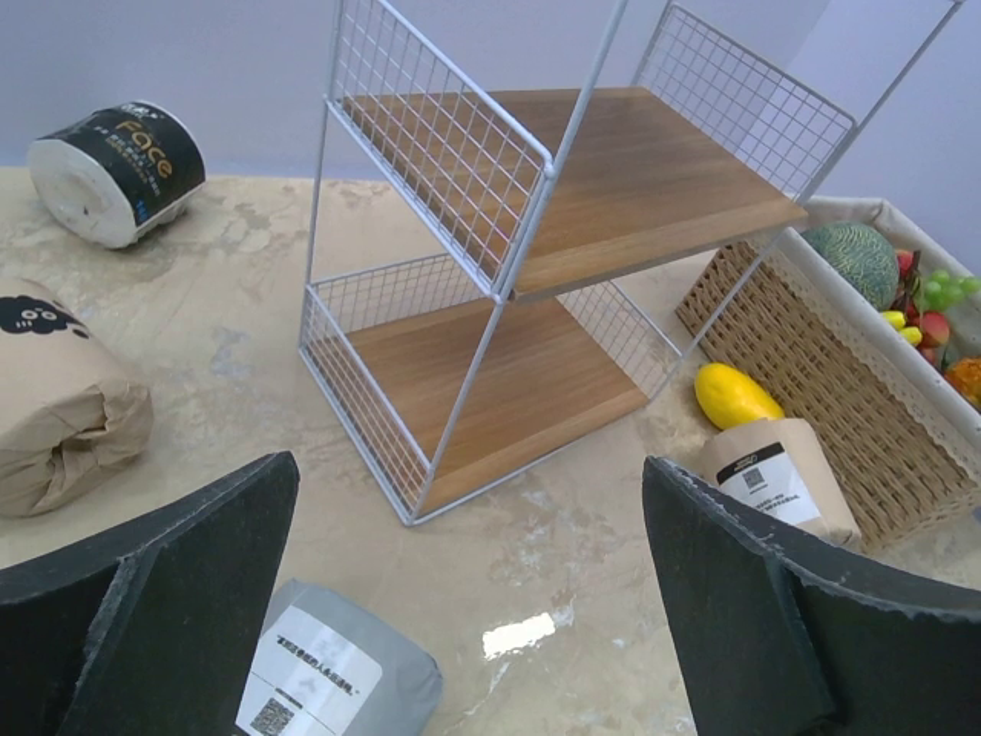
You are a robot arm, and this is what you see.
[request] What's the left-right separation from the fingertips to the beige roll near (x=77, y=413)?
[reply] left: 9.5 inches
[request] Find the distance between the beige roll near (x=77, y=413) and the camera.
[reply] 13.8 inches
